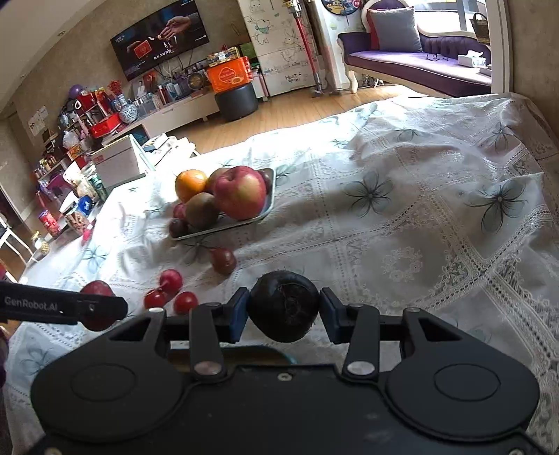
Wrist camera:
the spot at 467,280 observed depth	19.9 cm
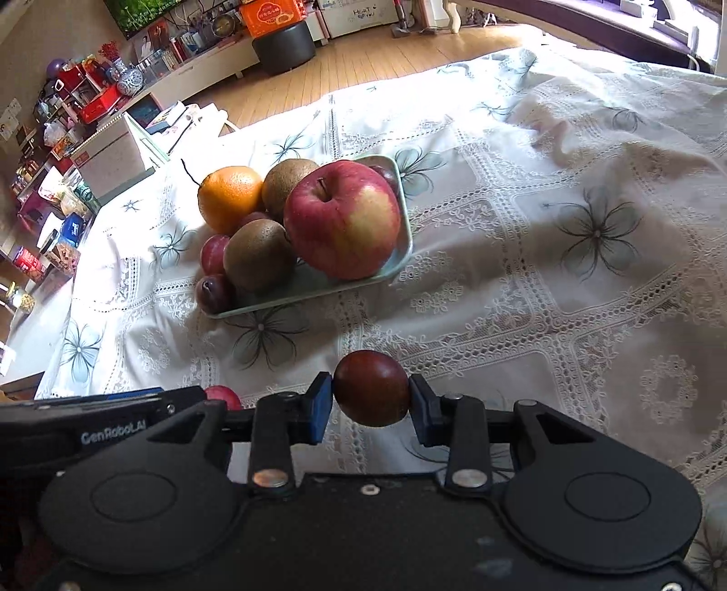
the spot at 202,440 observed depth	6.5 cm
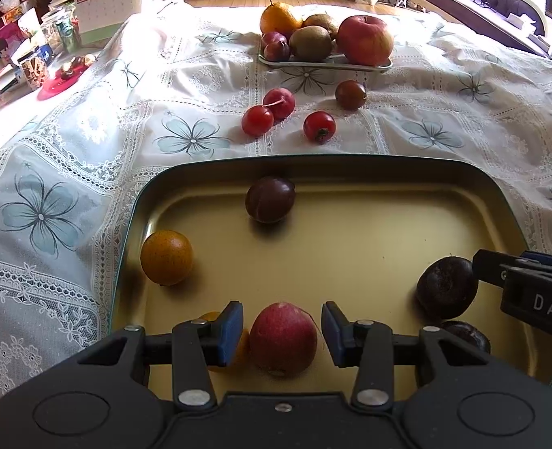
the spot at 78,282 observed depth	18.7 cm
